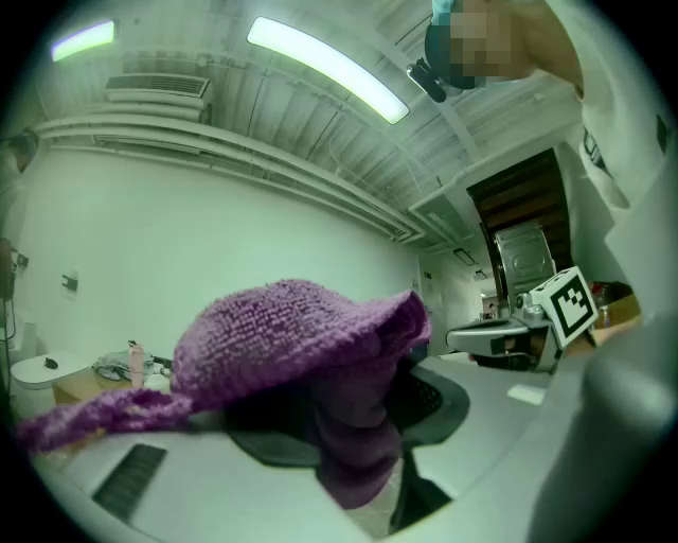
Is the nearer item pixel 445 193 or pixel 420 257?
pixel 445 193

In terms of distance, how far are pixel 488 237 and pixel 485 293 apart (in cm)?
274.2

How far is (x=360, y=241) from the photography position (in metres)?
2.225

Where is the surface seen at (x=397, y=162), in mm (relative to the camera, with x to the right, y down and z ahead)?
(656, -1280, 1608)

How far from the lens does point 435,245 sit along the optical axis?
10.151 ft

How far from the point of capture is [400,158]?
154.6 centimetres

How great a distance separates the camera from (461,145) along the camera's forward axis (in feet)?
4.040

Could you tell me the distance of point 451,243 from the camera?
2.765 meters

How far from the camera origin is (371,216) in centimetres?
224.5

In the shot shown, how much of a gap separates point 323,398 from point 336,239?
1970 mm

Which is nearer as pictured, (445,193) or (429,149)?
(429,149)

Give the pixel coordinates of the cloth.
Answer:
(297, 339)

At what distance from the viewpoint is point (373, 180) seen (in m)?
1.908

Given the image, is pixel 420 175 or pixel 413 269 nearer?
pixel 420 175

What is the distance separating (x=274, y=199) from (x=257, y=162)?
0.437 meters

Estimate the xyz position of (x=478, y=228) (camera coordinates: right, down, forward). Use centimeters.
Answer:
(239.9, -76.1, 225.9)

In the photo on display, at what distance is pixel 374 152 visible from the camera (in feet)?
4.991

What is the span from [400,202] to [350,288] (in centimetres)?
149.8
